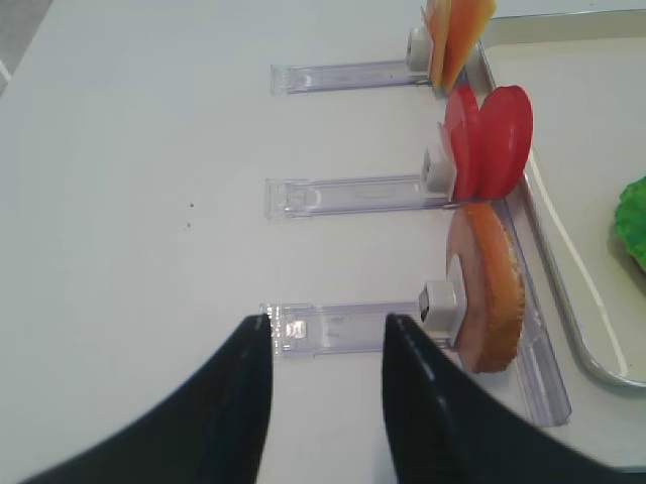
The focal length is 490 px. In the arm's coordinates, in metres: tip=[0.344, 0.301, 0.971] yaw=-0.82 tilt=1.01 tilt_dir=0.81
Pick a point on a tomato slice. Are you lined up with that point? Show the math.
Tomato slice: at (506, 113)
Spot straight below the gripper: (358, 475)
Error right in the image ≈ 0.113 m
Error up in the image ≈ 0.204 m
Image right, in the arm's axes = (cos(yaw), sin(yaw)) = (cos(-0.82), sin(-0.82)) = (0.682, -0.731)
Image up, in the arm's axes = (-sin(yaw), cos(yaw)) = (0.731, 0.682)
Move = error right × image right + error up × image up = 0.113 × (0.682, -0.731) + 0.204 × (0.731, 0.682) = (0.226, 0.057) m
Target = tip + move = (0.344, 0.301) + (0.226, 0.057) = (0.570, 0.358) m
Length of the move = √(0.226² + 0.057²) = 0.233 m
Lined up (within 0.02 m)? 0.233 ≥ 0.02, so no
